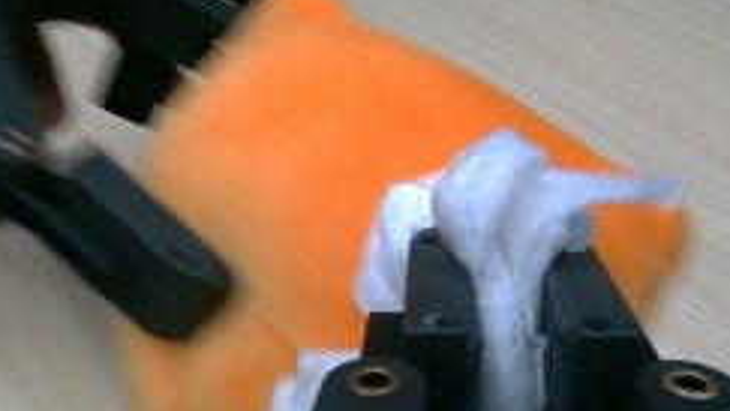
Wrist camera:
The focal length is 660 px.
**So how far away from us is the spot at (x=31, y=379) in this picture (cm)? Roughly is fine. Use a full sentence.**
Relative to the camera, the spot at (x=31, y=379) sits at a depth of 23 centimetres.

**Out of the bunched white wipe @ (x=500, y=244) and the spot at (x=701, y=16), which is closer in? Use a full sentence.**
Comparing the bunched white wipe @ (x=500, y=244) and the spot at (x=701, y=16), the smaller distance from the camera belongs to the bunched white wipe @ (x=500, y=244).

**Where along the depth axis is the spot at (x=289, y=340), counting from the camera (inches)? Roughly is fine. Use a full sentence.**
The spot at (x=289, y=340) has a depth from the camera of 4 inches.

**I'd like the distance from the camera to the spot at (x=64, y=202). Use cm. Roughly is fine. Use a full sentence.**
In camera coordinates, the spot at (x=64, y=202) has a depth of 12 centimetres.

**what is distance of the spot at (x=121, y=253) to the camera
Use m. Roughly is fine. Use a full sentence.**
The spot at (x=121, y=253) has a depth from the camera of 0.10 metres.

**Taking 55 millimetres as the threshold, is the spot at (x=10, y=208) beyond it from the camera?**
Yes

